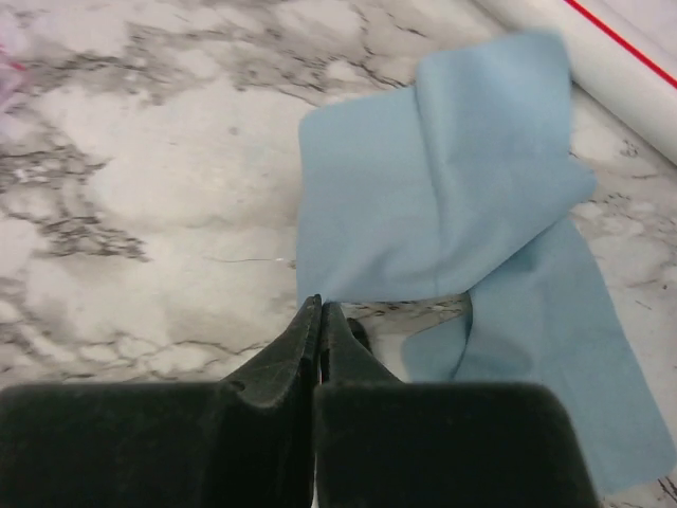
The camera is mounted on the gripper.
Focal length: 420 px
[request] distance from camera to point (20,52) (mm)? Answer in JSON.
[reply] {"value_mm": 228}
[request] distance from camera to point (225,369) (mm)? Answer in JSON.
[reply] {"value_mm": 212}
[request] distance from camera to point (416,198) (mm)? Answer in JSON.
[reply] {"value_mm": 187}
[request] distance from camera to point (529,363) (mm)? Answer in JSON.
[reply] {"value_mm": 177}
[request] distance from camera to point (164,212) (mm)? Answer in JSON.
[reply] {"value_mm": 215}
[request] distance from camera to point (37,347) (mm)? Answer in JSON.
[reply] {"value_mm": 234}
